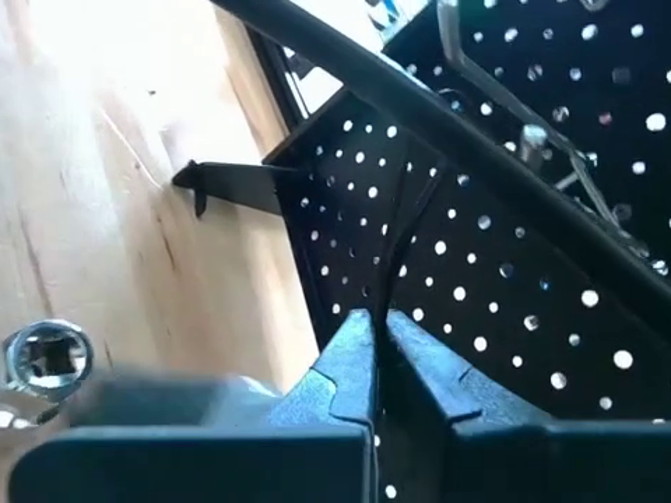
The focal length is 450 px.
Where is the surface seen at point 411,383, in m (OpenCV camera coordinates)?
(0.013, 0.022, 0.074)

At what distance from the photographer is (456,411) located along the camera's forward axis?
61 millimetres

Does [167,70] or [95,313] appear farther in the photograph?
[167,70]

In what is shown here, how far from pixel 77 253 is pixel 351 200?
14.8 cm

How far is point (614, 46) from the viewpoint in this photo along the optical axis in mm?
188

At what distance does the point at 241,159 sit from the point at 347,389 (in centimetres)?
28.7

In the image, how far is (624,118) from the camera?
0.18 m

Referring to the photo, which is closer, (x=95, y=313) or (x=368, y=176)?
(x=95, y=313)

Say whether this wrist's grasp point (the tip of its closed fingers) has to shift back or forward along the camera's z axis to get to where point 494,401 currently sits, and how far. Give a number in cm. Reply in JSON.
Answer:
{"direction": "back", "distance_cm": 4.6}

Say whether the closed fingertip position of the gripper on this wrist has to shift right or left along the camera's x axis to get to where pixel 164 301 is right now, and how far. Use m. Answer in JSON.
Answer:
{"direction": "left", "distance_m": 0.095}

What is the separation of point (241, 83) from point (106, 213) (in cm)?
20.8

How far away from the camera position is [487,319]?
0.696 feet

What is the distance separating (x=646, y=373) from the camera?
0.558 feet

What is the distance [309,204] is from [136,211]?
106 mm

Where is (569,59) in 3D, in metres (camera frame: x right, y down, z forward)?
(0.104, -0.086, 0.200)

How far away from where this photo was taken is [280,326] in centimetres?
27.8

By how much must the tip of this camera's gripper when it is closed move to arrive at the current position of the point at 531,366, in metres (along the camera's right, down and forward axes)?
(0.075, 0.031, 0.088)

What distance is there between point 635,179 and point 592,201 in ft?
0.06

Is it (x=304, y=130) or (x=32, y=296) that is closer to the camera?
(x=32, y=296)

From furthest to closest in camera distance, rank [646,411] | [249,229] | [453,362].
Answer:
1. [249,229]
2. [646,411]
3. [453,362]

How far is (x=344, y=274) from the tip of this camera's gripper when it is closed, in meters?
0.16

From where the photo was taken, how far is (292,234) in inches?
11.60

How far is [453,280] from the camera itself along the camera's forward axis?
0.742 feet

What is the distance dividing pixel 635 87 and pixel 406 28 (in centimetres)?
11.5

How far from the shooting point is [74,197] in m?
0.21

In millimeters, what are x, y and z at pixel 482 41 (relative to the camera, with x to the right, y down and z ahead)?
(74, -106, 226)

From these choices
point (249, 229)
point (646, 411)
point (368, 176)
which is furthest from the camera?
point (249, 229)
